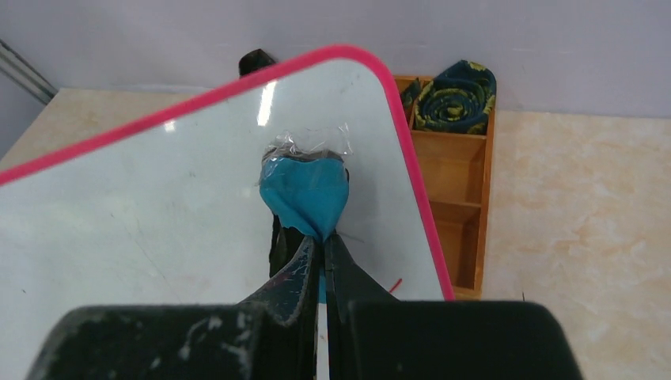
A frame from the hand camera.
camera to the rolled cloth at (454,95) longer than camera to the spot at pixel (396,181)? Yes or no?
yes

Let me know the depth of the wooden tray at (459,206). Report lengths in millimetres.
around 338 mm

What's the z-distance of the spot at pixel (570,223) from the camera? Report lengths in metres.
around 0.350 m

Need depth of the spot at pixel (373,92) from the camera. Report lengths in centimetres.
around 14.9 cm

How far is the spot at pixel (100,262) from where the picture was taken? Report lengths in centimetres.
around 16.2 cm

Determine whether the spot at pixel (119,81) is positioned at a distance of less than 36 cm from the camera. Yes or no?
no

